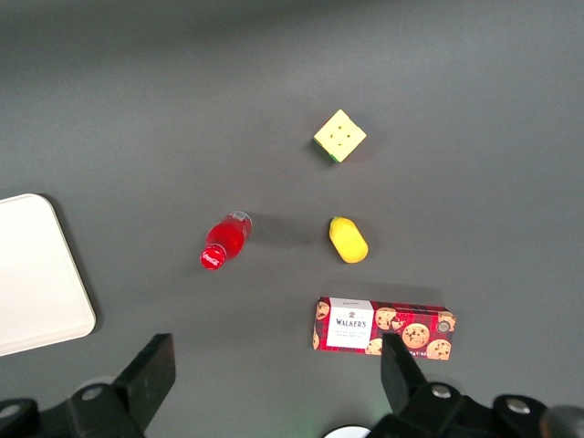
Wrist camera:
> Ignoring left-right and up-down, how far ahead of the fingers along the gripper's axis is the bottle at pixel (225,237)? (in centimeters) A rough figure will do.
approximately 32 cm
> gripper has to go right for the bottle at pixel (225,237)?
no
